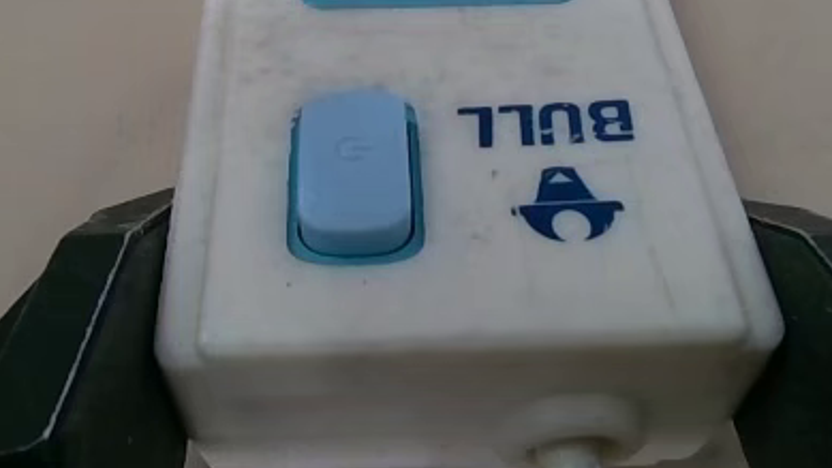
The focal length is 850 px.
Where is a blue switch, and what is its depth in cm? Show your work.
Position in the image: (353, 189)
Opposite edges: (291, 175), (413, 175)
Span in pixels = 413 - 291 = 122 px
True span ≈ 1.1 cm
Depth = focal length * true span / span in pixels = 850 * 1.1 / 122 = 7.7 cm
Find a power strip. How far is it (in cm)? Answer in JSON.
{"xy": [463, 248], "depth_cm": 7.5}
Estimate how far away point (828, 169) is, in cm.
12.1
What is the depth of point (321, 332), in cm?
7.0
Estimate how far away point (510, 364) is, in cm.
7.1
